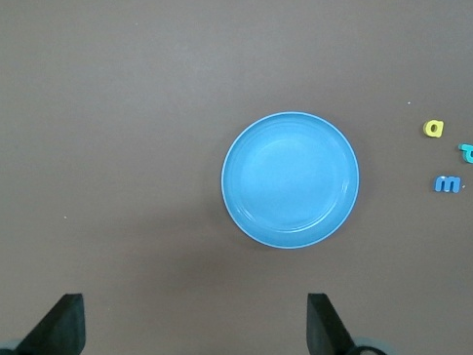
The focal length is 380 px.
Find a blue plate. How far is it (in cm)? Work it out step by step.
Position in the image: (290, 172)
Opposite edges: (221, 180), (358, 180)
Apparent span = 358 − 221 = 137 px
Real span ≈ 19.5 cm
Depth = focal length × real span / apparent span = 380 × 19.5 / 137 = 54.1 cm
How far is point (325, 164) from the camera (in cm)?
55.3
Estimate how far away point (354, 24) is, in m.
0.541
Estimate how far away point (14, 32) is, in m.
0.535
